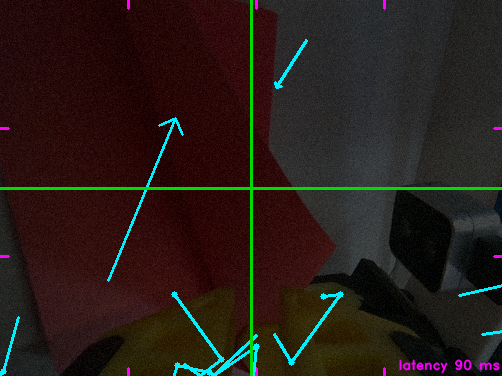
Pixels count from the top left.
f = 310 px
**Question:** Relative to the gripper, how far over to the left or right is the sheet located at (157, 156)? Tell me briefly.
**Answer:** It's 3.1 cm to the left.

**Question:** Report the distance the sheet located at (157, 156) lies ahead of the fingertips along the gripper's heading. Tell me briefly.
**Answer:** Approx. 2.1 cm.

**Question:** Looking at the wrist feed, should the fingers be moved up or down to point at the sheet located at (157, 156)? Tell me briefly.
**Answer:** Needs to go up.

